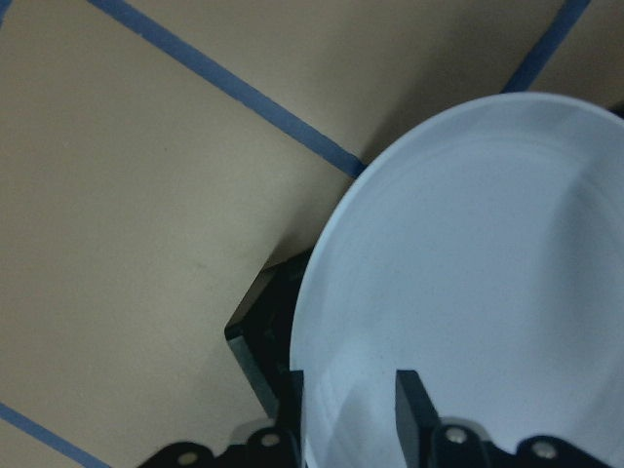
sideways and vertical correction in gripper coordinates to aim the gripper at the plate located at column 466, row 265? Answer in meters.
right: 0.05; up: 0.04
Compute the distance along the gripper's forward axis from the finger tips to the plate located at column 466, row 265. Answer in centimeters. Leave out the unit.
4
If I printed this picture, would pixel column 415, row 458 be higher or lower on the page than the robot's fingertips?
lower
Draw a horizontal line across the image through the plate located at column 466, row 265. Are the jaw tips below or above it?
below
